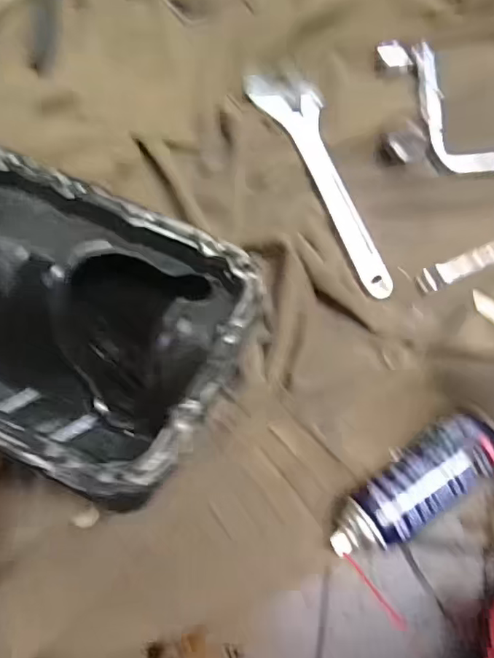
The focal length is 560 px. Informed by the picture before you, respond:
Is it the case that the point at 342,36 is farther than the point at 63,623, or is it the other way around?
the point at 342,36

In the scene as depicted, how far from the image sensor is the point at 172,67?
21.68 inches

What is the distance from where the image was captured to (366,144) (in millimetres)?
575

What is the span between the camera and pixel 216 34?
22.02 inches

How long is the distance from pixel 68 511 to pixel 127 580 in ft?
0.267

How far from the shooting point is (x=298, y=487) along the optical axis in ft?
1.764

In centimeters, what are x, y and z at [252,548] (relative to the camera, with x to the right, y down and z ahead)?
(0.5, 20.8, 51.9)

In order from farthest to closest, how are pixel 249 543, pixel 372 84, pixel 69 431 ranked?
1. pixel 372 84
2. pixel 249 543
3. pixel 69 431

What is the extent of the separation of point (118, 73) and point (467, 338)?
0.420m

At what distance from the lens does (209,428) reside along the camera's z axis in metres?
0.498

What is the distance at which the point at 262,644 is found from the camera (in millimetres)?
512

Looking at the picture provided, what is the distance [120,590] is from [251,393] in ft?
0.692

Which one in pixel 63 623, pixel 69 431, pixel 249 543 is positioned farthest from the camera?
pixel 249 543

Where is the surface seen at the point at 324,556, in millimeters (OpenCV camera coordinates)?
(74, 218, 529)

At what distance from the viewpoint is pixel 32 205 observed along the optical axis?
17.20 inches

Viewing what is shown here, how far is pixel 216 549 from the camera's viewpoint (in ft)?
1.676

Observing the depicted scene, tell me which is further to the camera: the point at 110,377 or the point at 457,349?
the point at 457,349

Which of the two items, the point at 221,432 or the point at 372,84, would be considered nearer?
the point at 221,432

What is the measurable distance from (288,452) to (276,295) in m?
0.152

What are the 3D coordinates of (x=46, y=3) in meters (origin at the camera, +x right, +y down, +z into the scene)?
(-0.189, -0.304, 0.527)

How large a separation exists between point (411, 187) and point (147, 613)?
0.486 m

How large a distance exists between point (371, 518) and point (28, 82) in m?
0.508

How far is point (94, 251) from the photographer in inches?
16.31
